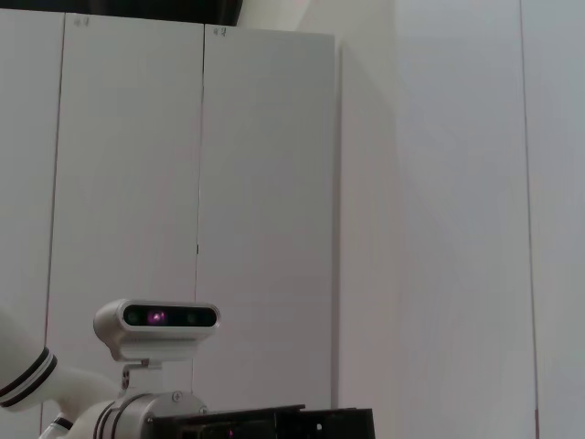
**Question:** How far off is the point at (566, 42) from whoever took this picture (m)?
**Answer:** 0.618 m

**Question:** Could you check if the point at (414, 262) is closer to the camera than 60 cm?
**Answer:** no

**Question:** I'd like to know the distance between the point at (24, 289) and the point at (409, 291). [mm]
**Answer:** 945 mm

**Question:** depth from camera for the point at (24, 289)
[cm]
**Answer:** 136.9 cm

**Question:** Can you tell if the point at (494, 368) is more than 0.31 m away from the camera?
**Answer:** yes

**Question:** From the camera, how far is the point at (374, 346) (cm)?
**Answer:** 116.9 cm

